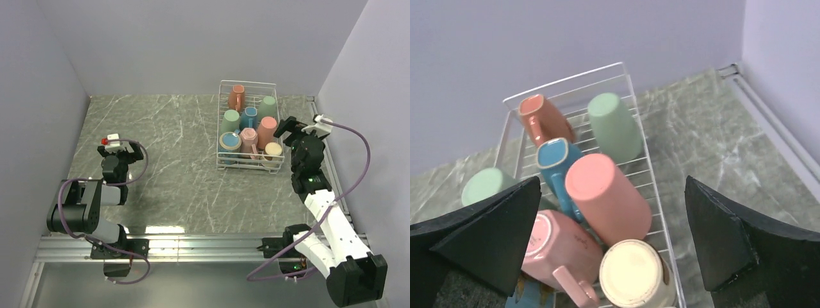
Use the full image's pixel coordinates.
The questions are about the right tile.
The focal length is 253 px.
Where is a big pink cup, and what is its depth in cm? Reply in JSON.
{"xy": [608, 199], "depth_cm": 25.9}
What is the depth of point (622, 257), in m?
0.257
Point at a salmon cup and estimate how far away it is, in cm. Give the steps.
Pixel: (541, 118)
Opposite edges: (528, 133), (561, 114)
Apparent size = √((561 − 528)² + (133 − 114)²) = 38 px
Real size ≈ 7.0 cm
Depth = focal length × real size ÷ apparent size = 253 × 7.0 ÷ 38 = 46.6 cm
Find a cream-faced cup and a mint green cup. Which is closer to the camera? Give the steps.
Cream-faced cup: pixel (632, 273), depth ≈ 24.5 cm
Mint green cup: pixel (615, 125), depth ≈ 36.3 cm
Depths: 24.5 < 36.3
Answer: cream-faced cup
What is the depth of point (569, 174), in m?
0.287
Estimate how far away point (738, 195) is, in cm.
39.4
